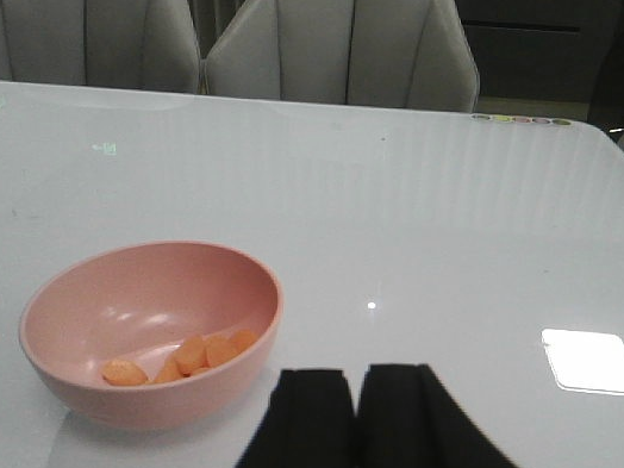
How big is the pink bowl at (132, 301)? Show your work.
Actual size: about 12.4 cm
Edges: (20, 335), (275, 335)
Size in the image = 275 - 20 = 255 px
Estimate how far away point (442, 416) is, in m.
0.091
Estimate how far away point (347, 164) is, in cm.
66.2
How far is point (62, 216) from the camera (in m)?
0.526
